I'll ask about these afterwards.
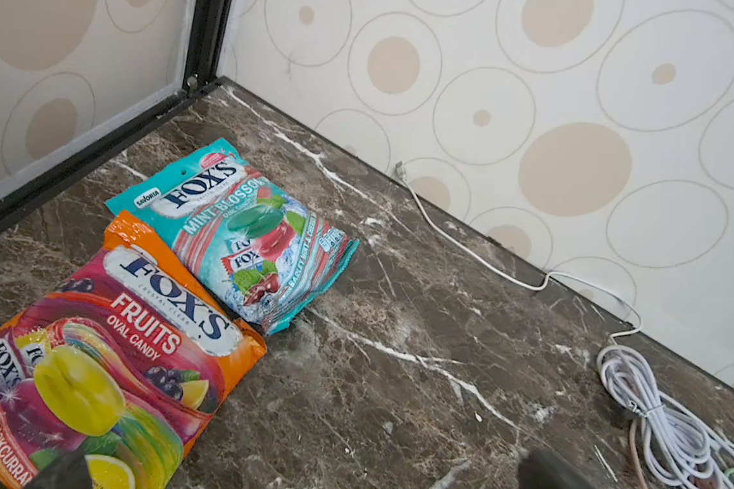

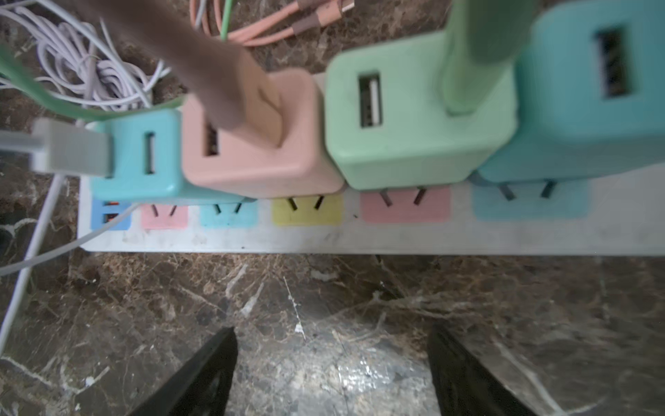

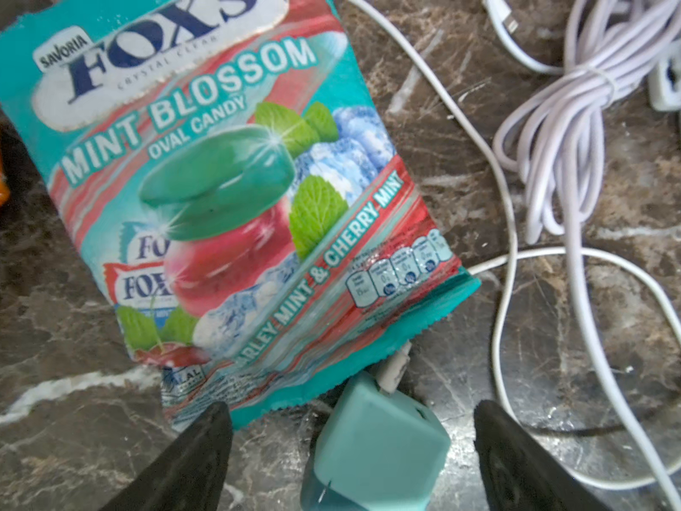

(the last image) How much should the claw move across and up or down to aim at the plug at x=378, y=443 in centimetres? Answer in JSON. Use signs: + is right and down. {"right_cm": 1.0, "down_cm": 1.0}
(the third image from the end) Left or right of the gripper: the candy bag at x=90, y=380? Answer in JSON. {"value": "left"}
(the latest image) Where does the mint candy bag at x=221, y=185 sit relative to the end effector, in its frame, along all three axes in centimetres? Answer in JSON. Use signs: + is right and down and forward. {"right_cm": -4.2, "down_cm": -6.5, "forward_cm": 3.3}
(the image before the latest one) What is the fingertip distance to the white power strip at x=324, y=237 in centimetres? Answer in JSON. {"value_cm": 3.8}
